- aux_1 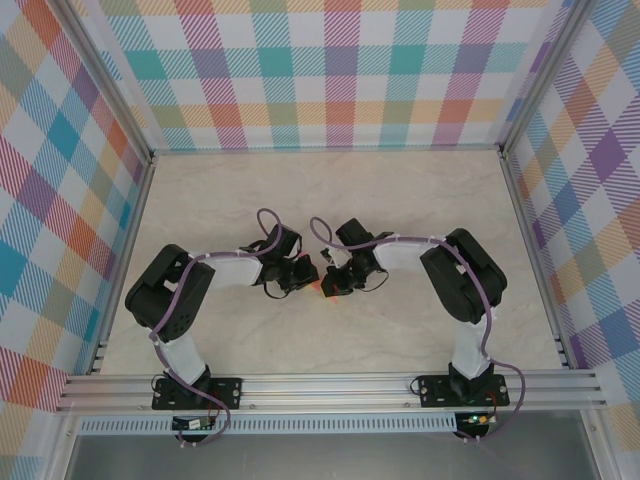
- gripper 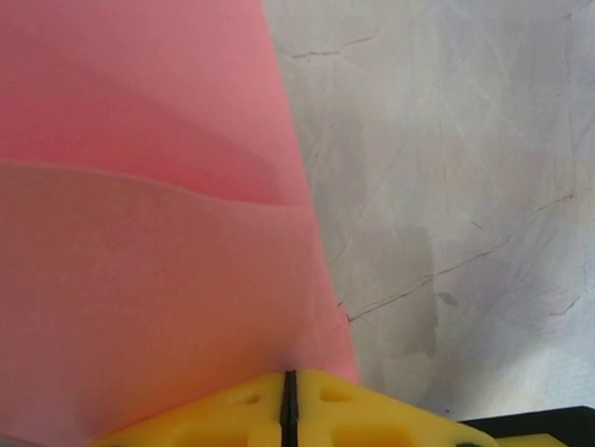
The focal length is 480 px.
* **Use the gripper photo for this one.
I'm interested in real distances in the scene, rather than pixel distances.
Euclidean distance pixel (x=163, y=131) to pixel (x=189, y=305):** 3 centimetres
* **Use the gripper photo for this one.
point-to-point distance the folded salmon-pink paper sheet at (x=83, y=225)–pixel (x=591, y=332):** 22 centimetres
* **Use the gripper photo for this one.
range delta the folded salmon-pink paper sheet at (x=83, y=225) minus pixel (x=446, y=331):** -7 centimetres
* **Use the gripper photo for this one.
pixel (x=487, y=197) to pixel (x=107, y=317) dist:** 9 centimetres
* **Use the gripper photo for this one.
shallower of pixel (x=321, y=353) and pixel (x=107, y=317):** pixel (x=107, y=317)
